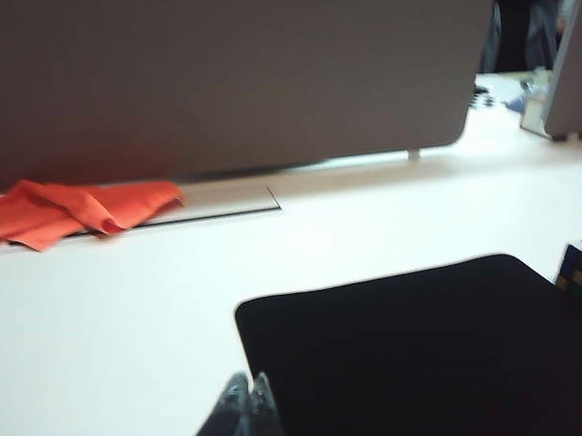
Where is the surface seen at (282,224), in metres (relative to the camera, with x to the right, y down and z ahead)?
(-0.013, 0.010, 0.637)

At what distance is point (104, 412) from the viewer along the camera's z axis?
361 mm

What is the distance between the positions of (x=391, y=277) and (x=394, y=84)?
0.400 meters

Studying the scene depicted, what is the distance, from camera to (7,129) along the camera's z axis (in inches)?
24.73

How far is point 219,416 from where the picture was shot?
0.274 ft

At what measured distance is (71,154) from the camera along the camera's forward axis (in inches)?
26.42

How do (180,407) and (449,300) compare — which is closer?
(180,407)

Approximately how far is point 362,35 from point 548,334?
0.511 meters

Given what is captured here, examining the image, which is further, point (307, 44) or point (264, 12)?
point (307, 44)

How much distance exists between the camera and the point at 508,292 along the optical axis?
49.9cm

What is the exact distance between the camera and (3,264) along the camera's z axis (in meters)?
0.545

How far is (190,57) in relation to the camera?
64.9 cm

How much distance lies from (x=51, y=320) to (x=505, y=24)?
6.860 feet

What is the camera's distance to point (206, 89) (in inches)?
26.76

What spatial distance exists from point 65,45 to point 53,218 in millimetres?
238

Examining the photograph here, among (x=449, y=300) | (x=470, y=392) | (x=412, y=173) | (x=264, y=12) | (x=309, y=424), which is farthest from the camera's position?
(x=412, y=173)

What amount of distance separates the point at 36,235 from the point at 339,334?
1.402ft

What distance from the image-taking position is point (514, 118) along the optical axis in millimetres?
1146

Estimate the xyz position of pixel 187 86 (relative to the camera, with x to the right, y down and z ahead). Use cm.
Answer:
(-15.7, -20.0, 66.9)

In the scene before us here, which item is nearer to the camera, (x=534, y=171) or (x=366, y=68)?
(x=366, y=68)

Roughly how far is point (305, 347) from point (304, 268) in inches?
5.33

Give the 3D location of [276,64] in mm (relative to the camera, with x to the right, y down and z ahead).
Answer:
(-23, -242, 692)

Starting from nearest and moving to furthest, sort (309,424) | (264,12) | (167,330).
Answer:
(309,424) → (167,330) → (264,12)
